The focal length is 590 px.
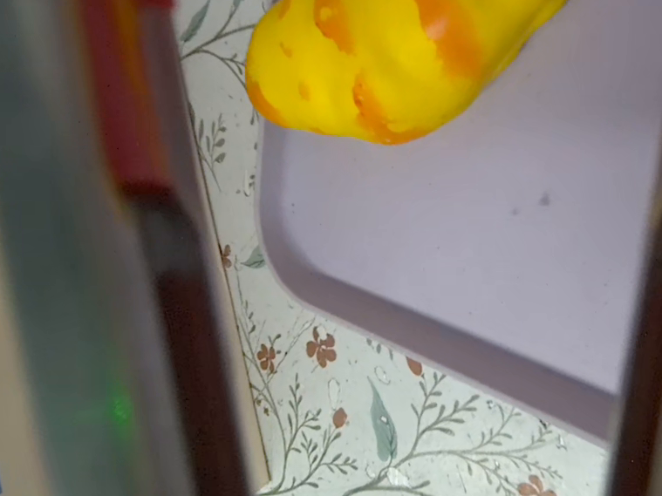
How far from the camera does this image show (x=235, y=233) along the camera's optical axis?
0.923ft

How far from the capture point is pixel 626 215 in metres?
0.156

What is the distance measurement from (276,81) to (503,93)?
0.074 m

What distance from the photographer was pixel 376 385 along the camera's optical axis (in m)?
0.234

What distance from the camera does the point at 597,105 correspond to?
158 mm

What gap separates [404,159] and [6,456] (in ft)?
0.530

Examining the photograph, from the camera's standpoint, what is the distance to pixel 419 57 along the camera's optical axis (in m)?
0.159

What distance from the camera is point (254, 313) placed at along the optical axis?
279 mm

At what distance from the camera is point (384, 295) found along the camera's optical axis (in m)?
0.222

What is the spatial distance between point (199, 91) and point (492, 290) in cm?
16.7

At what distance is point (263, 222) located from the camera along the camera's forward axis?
9.76 inches

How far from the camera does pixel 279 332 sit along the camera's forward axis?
26.9 centimetres

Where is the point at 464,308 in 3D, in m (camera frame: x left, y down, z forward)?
(-0.048, 0.020, 0.198)

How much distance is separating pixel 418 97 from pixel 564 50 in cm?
4.5

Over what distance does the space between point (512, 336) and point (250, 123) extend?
0.145m

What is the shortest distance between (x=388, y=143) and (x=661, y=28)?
8.5 centimetres

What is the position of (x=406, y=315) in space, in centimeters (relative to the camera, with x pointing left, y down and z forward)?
(-2.9, 2.4, 21.4)

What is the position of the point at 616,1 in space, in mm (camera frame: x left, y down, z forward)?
(-79, -64, 152)
